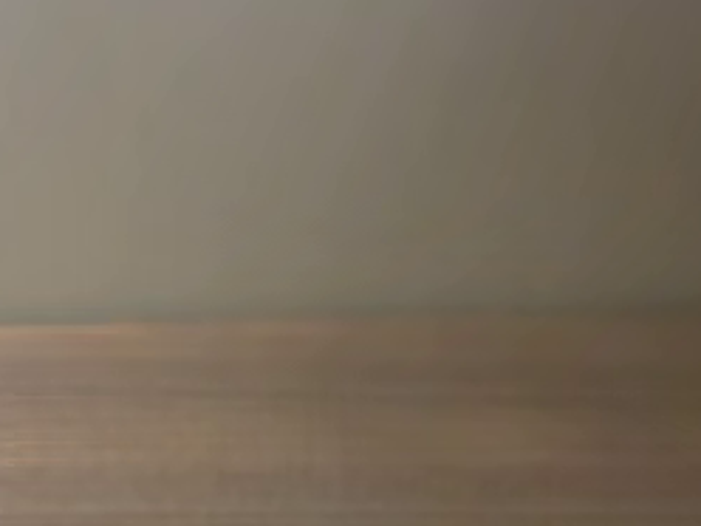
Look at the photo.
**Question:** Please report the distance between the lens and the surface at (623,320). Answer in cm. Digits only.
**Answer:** 66.6

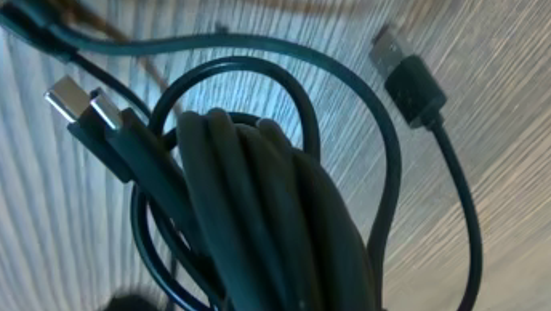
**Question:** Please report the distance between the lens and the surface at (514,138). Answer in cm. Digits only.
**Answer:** 18.6

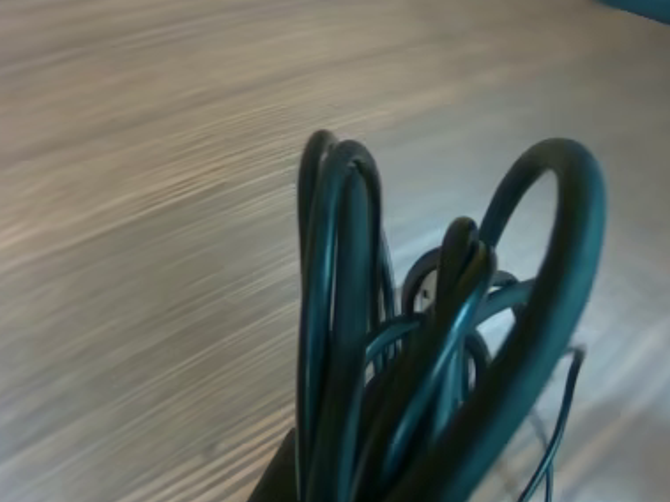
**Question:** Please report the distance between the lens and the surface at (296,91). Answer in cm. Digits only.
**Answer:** 37.4

